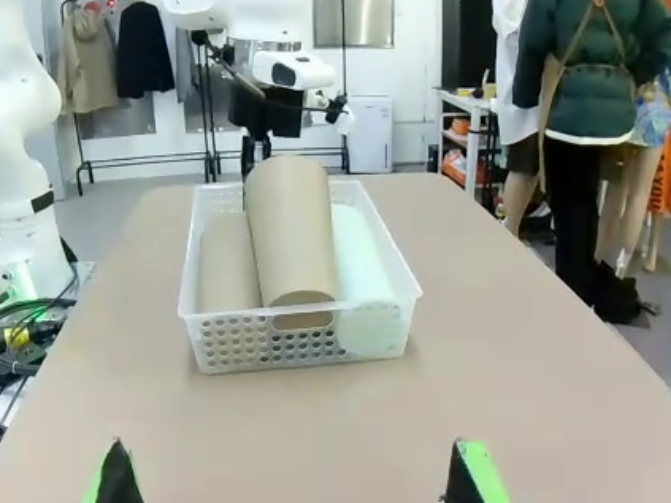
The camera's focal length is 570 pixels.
From the look of it, pixel (329, 146) is 415.0 cm from the camera.
Between pixel (16, 264) and pixel (102, 91), the one that lies farther from the camera is pixel (102, 91).
The range from the camera to pixel (321, 205) is 52.7 cm.
Relative to the camera, pixel (200, 453) sits at a depth of 41.2 cm.
